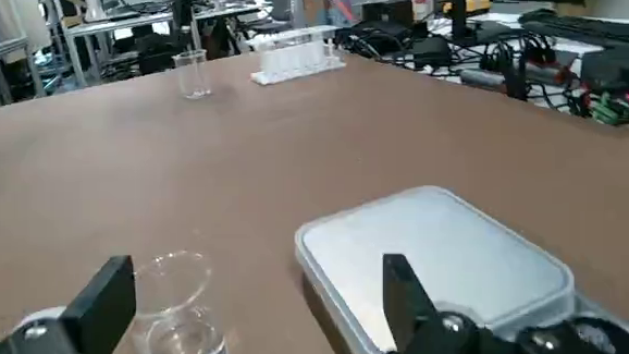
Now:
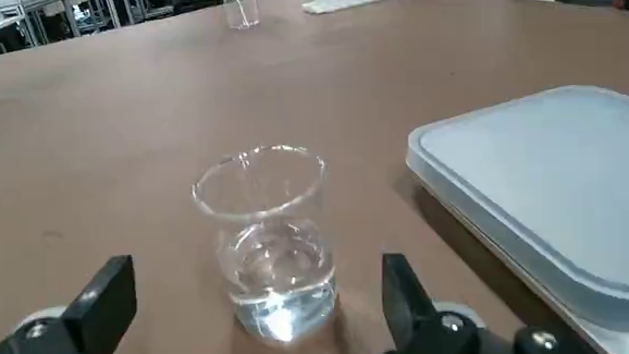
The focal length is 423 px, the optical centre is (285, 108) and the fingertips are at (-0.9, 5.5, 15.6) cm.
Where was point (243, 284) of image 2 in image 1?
out of view
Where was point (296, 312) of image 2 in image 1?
out of view
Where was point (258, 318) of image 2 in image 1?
out of view
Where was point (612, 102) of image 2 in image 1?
[448, 205]
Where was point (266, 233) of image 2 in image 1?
[176, 319]
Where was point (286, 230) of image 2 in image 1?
[192, 315]
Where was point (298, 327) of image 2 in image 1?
out of view
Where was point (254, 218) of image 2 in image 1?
[158, 316]
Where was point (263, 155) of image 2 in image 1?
[173, 260]
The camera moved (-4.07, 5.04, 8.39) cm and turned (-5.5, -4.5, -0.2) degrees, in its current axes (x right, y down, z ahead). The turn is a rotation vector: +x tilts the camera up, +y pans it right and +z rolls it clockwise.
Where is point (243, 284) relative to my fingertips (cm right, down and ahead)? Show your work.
Same point in image 1: out of view, so can't triangulate
Depth: about 18.1 cm
Right of the camera = (x - centre x) * depth / focal length = (243 - 285) * 18.1 / 423 = -1.8 cm
Down from the camera = (y - centre y) * depth / focal length = (284 - 108) * 18.1 / 423 = 7.5 cm
From the fingertips = (right, down, depth) - fingertips = (-1.8, 7.5, 18.1) - (-0.9, 5.5, 15.6) = (-0.9, 2.0, 2.5) cm
Between the fingers? no
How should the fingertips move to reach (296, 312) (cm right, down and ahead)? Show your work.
Same point in image 1: out of view, so can't triangulate
Depth: about 18.4 cm
Right of the camera = (x - centre x) * depth / focal length = (296 - 285) * 18.4 / 423 = 0.5 cm
Down from the camera = (y - centre y) * depth / focal length = (312 - 108) * 18.4 / 423 = 8.9 cm
From the fingertips = (right, down, depth) - fingertips = (0.5, 8.9, 18.4) - (-0.9, 5.5, 15.6) = (1.4, 3.4, 2.8) cm
Between the fingers? no
